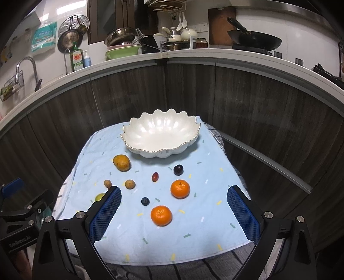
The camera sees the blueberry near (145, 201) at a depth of 12 in.
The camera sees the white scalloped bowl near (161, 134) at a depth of 21 in.
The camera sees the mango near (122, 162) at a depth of 15 in.
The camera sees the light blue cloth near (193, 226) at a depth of 10 in.
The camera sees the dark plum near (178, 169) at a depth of 14 in.
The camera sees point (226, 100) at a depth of 20 in.
